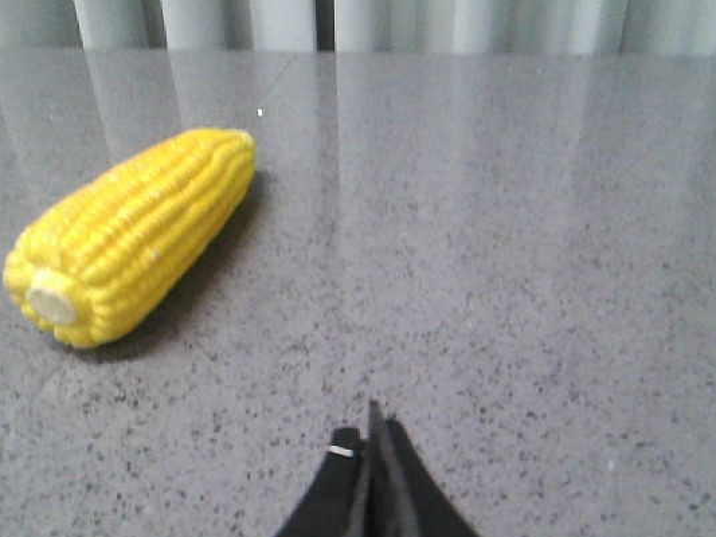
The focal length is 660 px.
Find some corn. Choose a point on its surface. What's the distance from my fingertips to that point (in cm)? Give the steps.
Where the fingertips would meet: pixel (376, 475), depth ≈ 11.7 cm
Corn: pixel (90, 269), depth ≈ 22.2 cm
Forward = object depth - fingertip depth = 22.2 - 11.7 = 10.5 cm
Right of the fingertips ≈ -9.3 cm
Down from the fingertips ≈ -4.0 cm
Distance = sqrt(forward^2 + right^2 + down^2) = sqrt(10.5^2 + (-9.3)^2 + (-4.0)^2) = 14.6 cm
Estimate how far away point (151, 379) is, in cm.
23.1
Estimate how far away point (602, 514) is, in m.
0.181
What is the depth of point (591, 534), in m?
0.175
